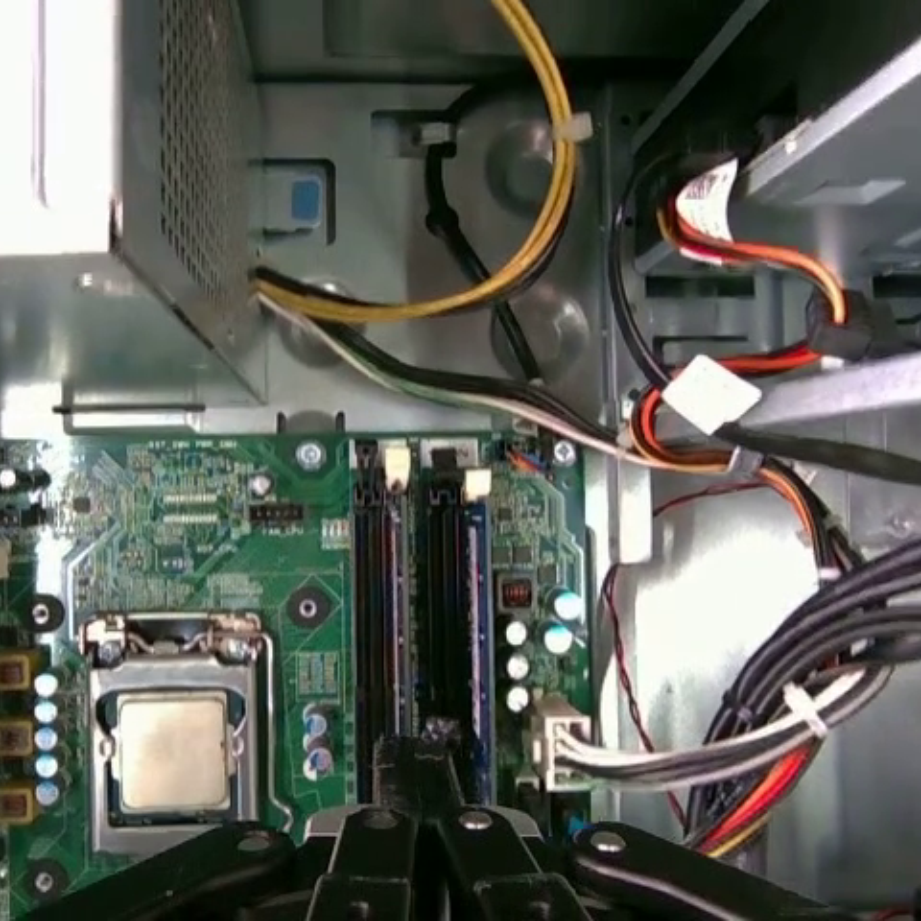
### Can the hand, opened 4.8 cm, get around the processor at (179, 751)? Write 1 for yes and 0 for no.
1

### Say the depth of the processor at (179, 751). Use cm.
20.8 cm.

